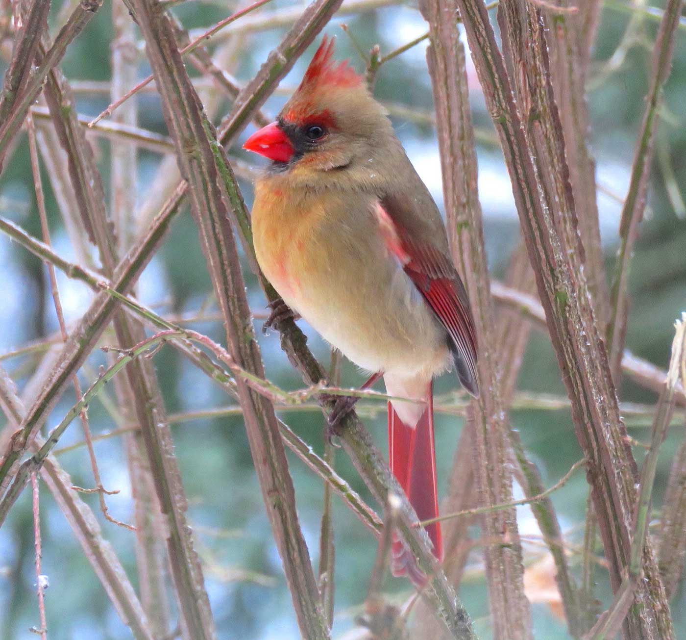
**Question:** Distance from the spot at [17, 79] to the female cardinal at [363, 260] in cm? A rough figure will do. Leave out the unit.
**Answer:** 17

**Question:** Tell me the distance from the viewpoint to the spot at [267, 471]. [cm] A rough figure will do. Leave out the unit.
**Answer:** 42

**Question:** Does the camera see the spot at [487, 62] from a shorter distance than the female cardinal at [363, 260]?
**Answer:** yes

**Question:** Distance of the spot at [200, 196] from the lens in cm? A rough figure will do. Leave out the unit.
**Answer:** 42

**Question:** Depth of the spot at [17, 79] from the viewer in cm? A rough figure will do. Leave out the unit.
**Answer:** 43

**Question:** Can you estimate how far the spot at [200, 196] is from the spot at [487, 62] in cm? A rough figure will do. Leave out the unit.
**Answer:** 10

